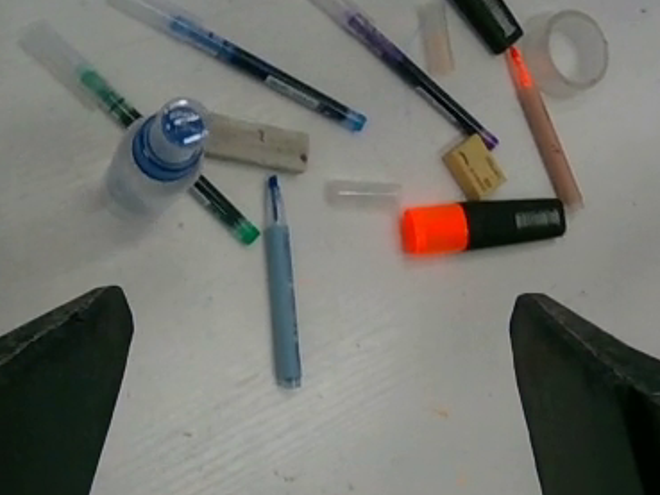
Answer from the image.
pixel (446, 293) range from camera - 15.4 inches
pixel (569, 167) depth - 16.6 inches
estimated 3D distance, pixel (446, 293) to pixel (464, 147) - 3.3 inches
